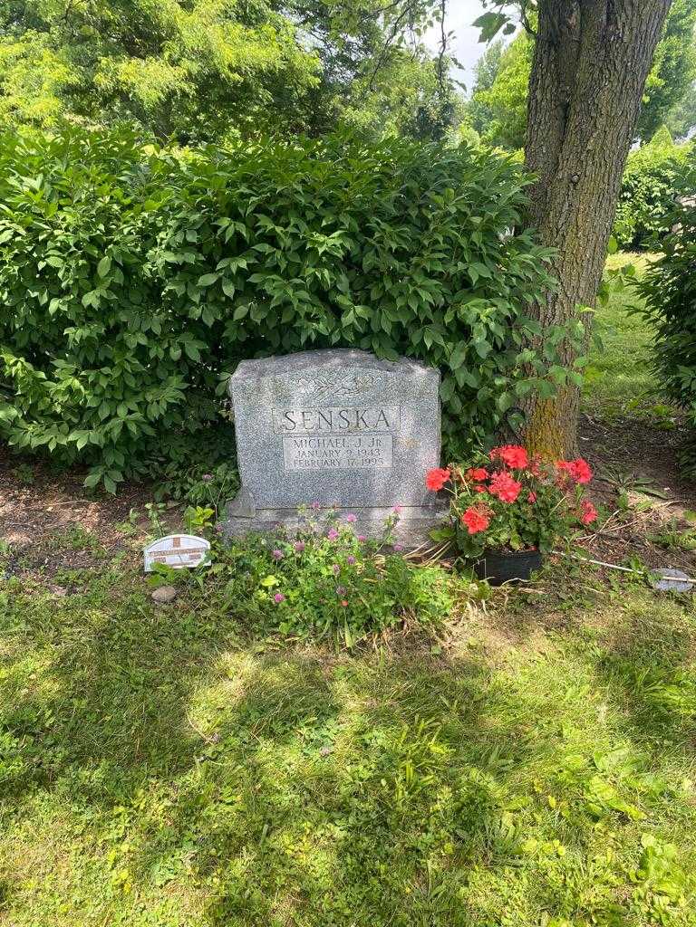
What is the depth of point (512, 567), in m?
2.969
